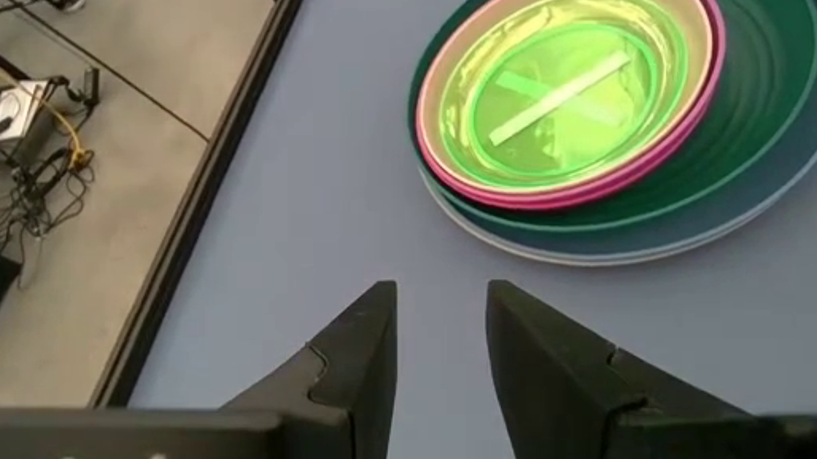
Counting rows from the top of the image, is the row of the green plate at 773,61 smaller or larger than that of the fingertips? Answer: smaller
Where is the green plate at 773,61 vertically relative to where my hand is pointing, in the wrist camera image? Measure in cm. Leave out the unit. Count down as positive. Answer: -4.3
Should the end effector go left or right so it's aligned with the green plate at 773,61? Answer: right
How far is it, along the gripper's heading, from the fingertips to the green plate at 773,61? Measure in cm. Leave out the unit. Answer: 20.8
